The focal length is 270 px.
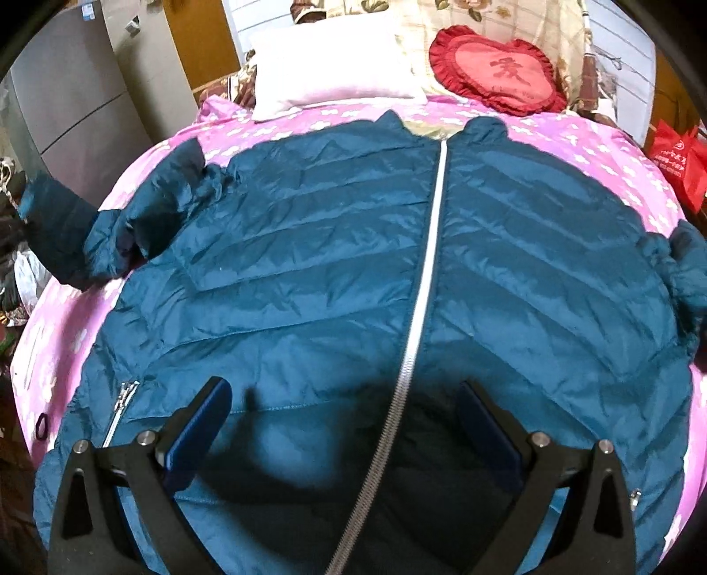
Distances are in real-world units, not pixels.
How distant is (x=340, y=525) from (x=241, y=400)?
8.2 centimetres

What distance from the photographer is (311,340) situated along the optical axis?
14.8 centimetres

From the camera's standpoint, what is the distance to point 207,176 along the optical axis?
27.9 cm

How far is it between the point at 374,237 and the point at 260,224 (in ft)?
0.346

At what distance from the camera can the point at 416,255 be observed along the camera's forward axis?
0.611 ft

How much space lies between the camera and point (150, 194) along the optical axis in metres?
0.205

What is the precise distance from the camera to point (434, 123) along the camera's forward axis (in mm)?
379

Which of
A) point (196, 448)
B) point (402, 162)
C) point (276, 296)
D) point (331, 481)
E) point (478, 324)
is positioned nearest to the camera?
point (196, 448)

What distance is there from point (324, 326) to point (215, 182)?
23.3 centimetres

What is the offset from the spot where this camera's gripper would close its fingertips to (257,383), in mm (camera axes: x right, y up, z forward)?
(-46, -7, 7)

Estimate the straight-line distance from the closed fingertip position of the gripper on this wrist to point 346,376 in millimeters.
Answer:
7

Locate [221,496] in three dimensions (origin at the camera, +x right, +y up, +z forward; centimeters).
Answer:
(-6.0, -9.7, 10.0)

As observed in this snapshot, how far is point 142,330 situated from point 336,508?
0.629 ft

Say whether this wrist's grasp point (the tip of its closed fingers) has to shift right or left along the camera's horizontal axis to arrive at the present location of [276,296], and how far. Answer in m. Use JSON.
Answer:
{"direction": "left", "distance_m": 0.043}

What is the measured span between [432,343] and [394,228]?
4.04 inches

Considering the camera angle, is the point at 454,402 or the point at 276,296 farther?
the point at 276,296

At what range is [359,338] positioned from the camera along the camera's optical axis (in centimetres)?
14.8

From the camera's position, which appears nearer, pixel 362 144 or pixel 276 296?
pixel 276 296

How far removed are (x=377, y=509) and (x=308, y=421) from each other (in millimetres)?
56

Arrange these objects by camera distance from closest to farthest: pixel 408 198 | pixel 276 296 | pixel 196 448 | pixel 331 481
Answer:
pixel 196 448 < pixel 331 481 < pixel 276 296 < pixel 408 198

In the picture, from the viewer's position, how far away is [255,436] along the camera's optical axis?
11.9 cm

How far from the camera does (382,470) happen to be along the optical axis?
0.110 meters

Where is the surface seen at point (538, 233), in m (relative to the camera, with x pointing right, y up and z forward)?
(0.164, 0.057, 0.177)

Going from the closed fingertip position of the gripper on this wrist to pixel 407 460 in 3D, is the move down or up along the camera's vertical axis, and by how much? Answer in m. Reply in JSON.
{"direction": "down", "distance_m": 0.038}

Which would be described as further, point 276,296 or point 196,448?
point 276,296

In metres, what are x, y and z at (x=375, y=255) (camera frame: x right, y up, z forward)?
(0.024, 0.033, 0.187)

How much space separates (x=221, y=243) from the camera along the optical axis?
0.223 m
